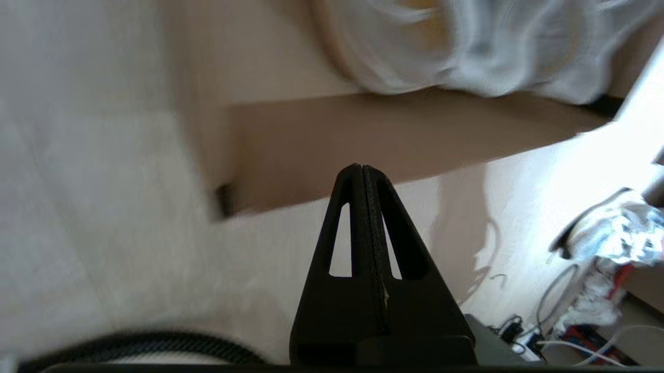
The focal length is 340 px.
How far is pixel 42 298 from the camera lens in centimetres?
26.0

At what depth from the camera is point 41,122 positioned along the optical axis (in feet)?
0.67

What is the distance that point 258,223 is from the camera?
1.094 feet

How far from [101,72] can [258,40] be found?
0.10 meters

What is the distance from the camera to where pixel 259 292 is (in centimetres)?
39.0

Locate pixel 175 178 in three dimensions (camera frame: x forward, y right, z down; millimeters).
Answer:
(268, -123, -12)

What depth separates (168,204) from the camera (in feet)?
0.91

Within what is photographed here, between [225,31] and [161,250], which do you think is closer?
[225,31]

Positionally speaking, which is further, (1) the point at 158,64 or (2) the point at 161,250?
(2) the point at 161,250

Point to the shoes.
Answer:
(467, 46)

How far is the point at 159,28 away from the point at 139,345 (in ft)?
0.85

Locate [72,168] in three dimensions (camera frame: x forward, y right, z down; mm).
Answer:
(226, -173, -17)

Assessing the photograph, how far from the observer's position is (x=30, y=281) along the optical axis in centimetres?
24.9

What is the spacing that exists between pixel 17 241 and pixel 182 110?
14.3 cm

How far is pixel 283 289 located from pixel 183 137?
23.0 cm

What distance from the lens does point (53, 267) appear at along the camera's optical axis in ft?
0.83

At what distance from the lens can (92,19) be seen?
0.624 feet

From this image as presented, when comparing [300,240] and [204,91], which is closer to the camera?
[204,91]
